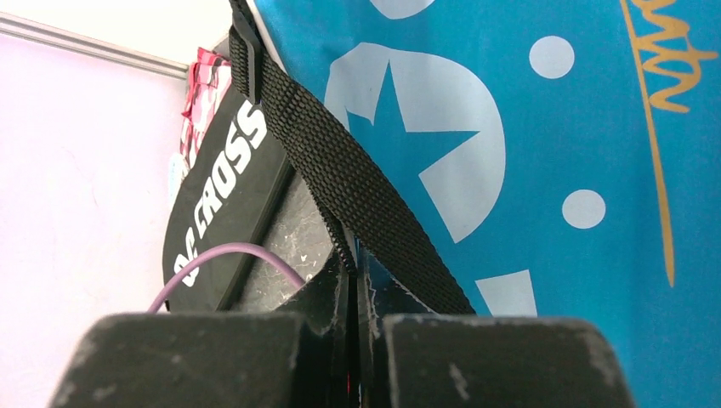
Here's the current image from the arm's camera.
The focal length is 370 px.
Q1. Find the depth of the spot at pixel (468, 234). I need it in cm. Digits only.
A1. 20.2

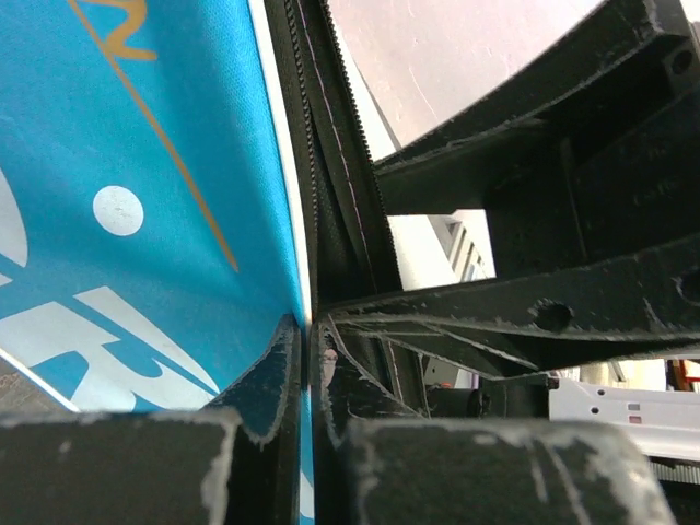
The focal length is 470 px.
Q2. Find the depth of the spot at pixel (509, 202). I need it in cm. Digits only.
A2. 18.8

